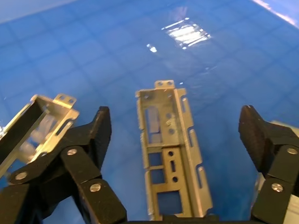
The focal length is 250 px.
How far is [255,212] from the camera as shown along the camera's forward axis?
77 mm

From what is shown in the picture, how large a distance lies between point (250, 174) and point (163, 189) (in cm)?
6.2

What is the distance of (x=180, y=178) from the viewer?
0.524 feet

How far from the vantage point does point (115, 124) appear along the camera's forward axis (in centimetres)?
18.5

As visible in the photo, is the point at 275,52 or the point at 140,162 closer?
the point at 140,162

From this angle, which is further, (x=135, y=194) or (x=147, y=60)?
(x=147, y=60)

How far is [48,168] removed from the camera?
0.106m

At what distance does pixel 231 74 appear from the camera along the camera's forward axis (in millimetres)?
221

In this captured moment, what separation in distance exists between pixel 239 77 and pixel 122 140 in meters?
0.120

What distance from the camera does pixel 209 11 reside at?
0.273 meters

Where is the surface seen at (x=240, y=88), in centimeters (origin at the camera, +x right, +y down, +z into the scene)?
(8.0, -2.1, 21.1)

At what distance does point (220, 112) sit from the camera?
19.6 centimetres

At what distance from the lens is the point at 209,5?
279mm

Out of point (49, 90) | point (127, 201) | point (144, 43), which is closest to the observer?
point (127, 201)

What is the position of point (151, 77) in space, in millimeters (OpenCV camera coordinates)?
(2, -30, 212)

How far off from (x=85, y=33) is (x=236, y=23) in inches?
6.26

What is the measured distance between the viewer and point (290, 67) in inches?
8.90

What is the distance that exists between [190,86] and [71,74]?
0.330 ft

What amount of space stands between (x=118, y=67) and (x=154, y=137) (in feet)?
0.250

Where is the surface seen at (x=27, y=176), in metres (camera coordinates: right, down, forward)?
(-0.048, 0.025, 0.100)

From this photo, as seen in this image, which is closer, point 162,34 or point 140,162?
point 140,162

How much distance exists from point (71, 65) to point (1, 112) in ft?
0.212

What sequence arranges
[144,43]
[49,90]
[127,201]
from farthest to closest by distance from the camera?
1. [144,43]
2. [49,90]
3. [127,201]
